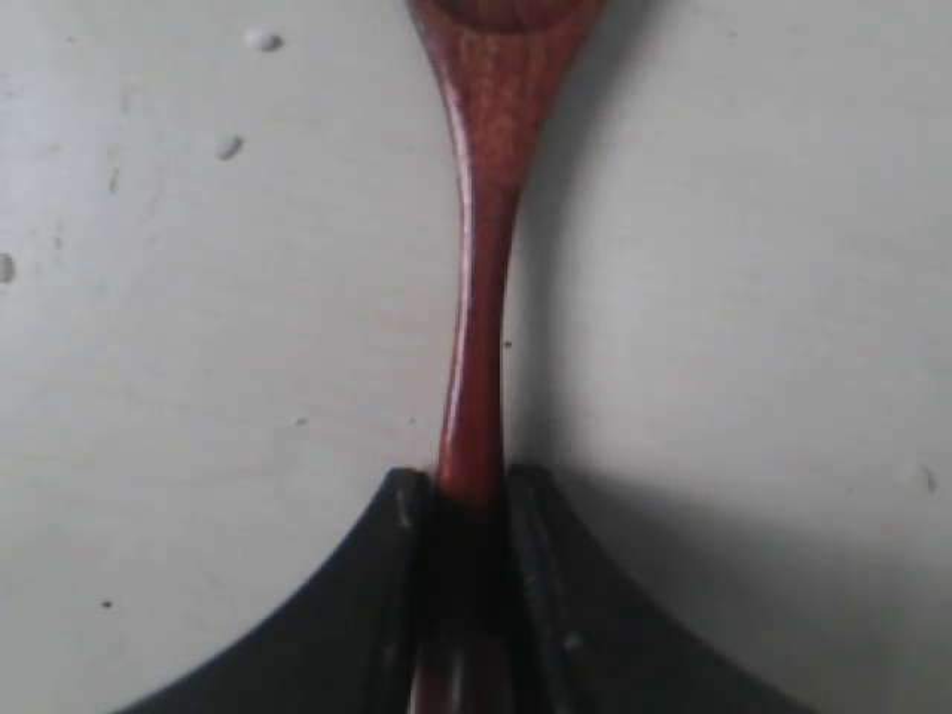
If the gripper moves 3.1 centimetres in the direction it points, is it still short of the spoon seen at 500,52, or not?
No
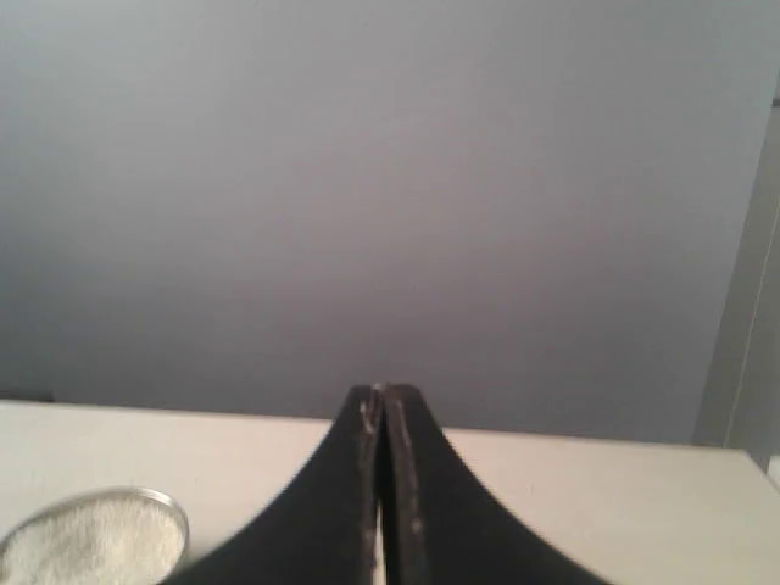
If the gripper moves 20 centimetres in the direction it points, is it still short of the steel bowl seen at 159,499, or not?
Yes
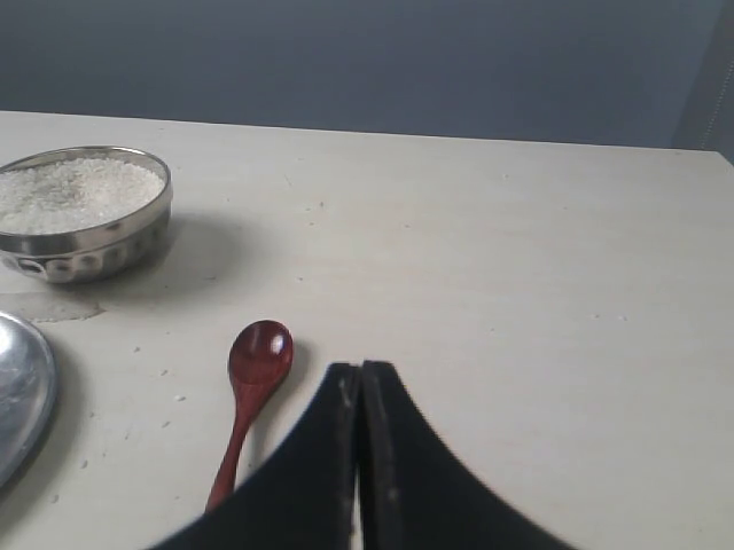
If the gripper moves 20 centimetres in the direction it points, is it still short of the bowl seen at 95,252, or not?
Yes
